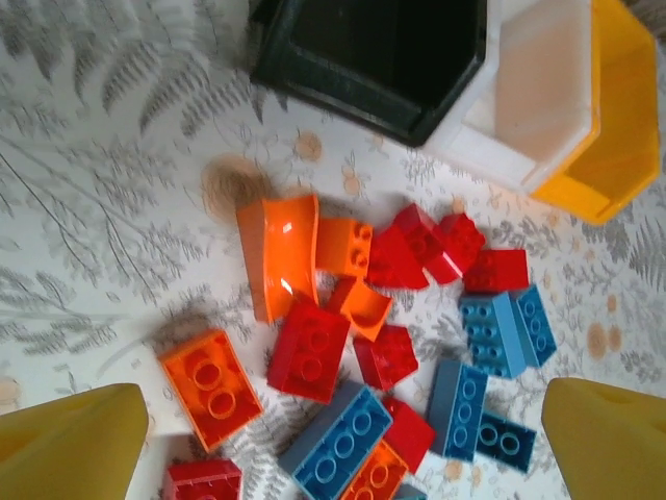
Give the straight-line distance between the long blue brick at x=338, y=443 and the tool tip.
160 mm
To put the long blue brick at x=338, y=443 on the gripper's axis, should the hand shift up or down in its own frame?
down
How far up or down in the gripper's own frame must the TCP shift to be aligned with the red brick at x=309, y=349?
down by 74 mm
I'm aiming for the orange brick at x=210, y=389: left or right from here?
left
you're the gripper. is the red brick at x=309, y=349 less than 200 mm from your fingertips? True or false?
true
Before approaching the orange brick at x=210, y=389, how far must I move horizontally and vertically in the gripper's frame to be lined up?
left by 63 mm, down by 73 mm
